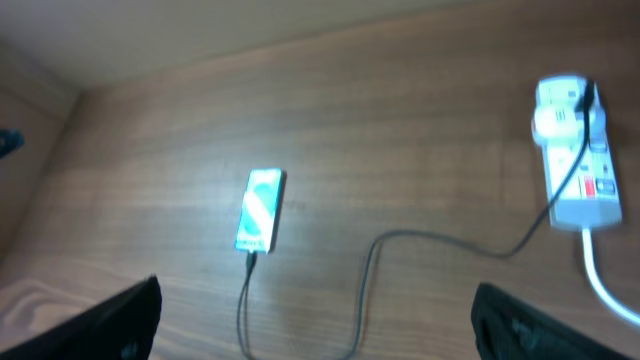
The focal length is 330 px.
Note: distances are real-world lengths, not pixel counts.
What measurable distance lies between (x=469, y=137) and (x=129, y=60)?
829 millimetres

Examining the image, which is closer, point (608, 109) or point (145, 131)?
point (608, 109)

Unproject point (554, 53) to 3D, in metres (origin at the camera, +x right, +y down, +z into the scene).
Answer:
(0.357, -0.188, 0.482)

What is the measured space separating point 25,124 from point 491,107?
1.098 metres

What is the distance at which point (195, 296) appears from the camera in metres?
0.550

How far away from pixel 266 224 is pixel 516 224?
366 millimetres

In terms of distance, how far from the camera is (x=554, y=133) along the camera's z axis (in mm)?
390

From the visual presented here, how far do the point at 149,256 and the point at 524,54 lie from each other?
0.741 m

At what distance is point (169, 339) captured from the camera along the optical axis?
53.6 cm

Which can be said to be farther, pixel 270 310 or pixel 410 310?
pixel 270 310

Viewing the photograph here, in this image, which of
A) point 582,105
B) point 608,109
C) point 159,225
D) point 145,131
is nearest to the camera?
point 582,105

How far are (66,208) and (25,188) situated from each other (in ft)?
0.587

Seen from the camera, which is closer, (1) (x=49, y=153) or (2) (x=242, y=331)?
(2) (x=242, y=331)

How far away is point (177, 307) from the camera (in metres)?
0.553

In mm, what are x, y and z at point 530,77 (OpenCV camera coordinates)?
(320, -152, 481)

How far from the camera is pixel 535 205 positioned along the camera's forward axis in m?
0.413

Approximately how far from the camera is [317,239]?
0.507 metres

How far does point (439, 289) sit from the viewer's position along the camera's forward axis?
41.8 cm

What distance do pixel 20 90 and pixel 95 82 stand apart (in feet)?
0.554

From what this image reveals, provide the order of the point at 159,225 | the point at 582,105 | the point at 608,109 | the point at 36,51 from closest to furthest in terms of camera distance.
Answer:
the point at 582,105 → the point at 608,109 → the point at 159,225 → the point at 36,51

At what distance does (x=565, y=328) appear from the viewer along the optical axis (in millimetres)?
66

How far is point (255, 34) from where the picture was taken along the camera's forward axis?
709 millimetres

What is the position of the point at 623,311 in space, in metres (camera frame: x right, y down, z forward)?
(0.325, 0.141, 0.342)
